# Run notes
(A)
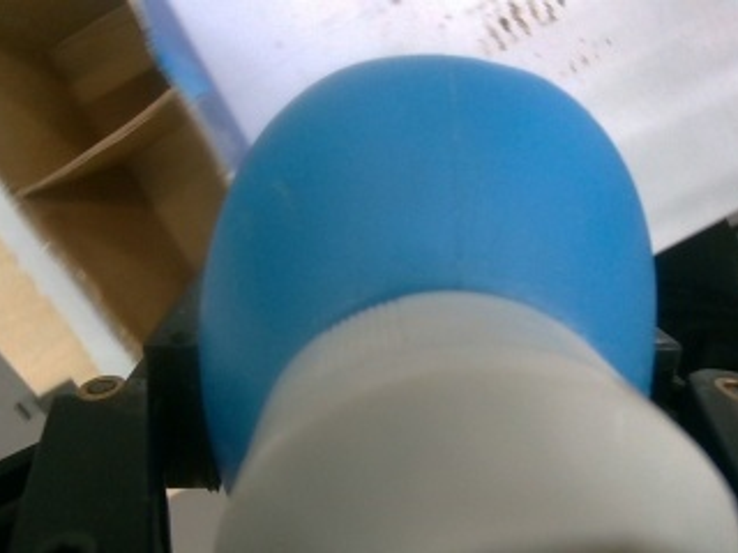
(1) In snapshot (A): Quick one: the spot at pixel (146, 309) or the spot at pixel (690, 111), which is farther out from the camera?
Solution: the spot at pixel (690, 111)
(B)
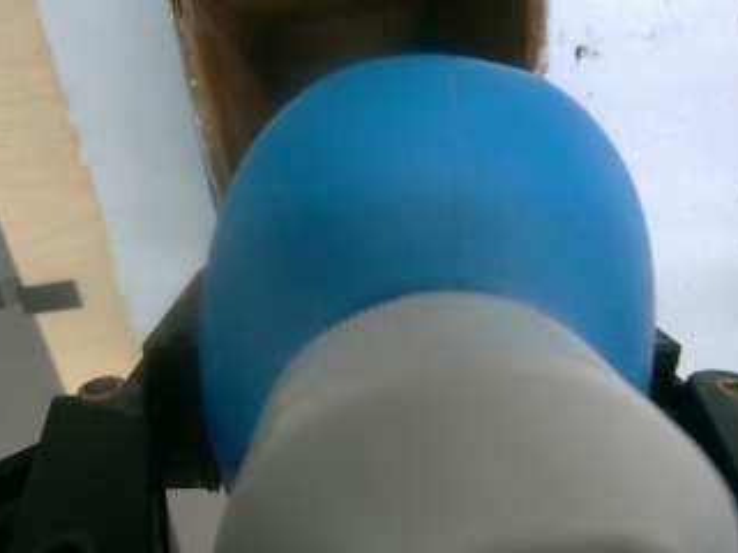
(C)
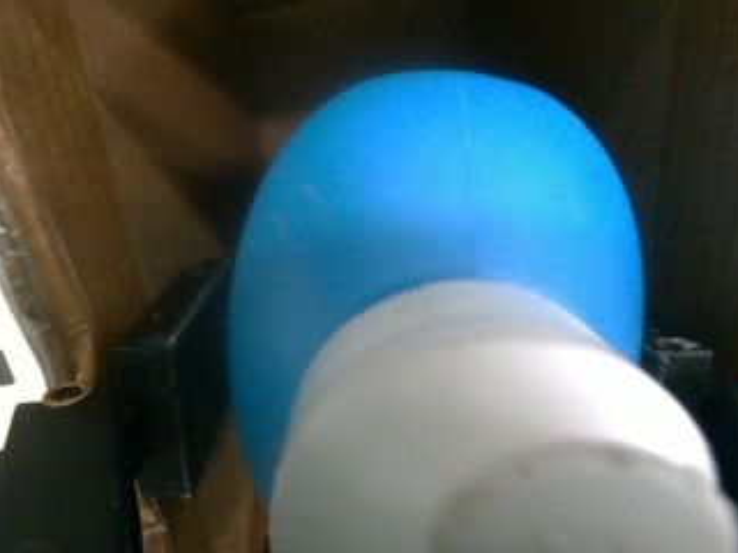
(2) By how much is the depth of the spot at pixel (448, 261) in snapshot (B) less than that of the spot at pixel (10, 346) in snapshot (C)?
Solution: 188 mm
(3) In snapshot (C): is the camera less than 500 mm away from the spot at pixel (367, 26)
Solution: yes
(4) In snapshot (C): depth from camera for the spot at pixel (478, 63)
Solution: 202 mm
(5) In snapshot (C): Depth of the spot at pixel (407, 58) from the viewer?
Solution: 201 mm
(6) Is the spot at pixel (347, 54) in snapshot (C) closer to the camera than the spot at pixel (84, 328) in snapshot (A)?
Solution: yes
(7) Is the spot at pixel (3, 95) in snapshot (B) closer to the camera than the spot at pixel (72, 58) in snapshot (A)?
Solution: yes
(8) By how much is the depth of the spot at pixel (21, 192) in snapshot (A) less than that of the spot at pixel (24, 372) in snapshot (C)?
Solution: 42 mm
